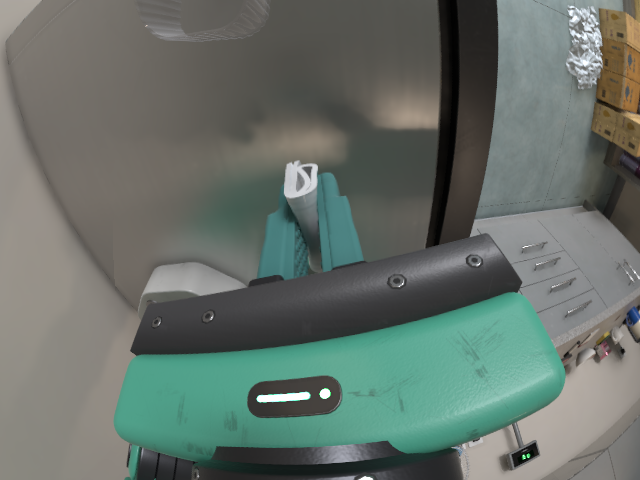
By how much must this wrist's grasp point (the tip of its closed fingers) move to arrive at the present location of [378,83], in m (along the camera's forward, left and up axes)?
(0.033, -0.053, 0.099)

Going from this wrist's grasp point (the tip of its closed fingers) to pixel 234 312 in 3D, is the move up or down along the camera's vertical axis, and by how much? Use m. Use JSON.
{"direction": "down", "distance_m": 0.047}

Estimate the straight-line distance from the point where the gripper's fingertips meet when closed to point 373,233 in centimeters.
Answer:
14.7

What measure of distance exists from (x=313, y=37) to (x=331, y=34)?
1.4 centimetres

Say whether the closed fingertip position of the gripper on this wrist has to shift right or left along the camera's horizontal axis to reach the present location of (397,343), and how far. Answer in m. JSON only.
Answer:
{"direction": "right", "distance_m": 0.021}

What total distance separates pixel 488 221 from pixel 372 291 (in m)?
1.65

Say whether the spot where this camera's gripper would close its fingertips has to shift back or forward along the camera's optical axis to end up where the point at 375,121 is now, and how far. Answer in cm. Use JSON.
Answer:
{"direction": "forward", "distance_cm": 5.4}

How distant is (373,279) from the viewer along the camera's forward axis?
6.2 cm

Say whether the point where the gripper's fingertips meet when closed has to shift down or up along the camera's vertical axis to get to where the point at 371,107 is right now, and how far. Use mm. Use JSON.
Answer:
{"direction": "up", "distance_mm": 82}

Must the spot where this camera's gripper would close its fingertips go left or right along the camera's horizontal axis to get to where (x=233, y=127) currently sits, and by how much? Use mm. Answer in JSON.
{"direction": "left", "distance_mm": 68}

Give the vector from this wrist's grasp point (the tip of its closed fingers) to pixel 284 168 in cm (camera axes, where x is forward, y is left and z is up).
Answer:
(7.8, 2.6, 3.7)

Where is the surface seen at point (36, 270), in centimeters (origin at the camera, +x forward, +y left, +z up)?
(17.9, 33.5, -3.6)

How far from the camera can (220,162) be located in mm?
220

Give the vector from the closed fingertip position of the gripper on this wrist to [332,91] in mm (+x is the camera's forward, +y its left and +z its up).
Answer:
(37, -15, 91)

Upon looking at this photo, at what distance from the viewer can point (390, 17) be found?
0.15m

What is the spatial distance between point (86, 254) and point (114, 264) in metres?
0.05

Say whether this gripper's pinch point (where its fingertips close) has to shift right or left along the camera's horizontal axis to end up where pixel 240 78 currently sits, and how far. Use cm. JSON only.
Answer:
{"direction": "left", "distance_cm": 5.7}

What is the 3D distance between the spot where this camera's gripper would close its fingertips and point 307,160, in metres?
0.09

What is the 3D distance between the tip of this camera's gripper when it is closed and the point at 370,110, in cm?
10.5

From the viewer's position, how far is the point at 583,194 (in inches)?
50.33
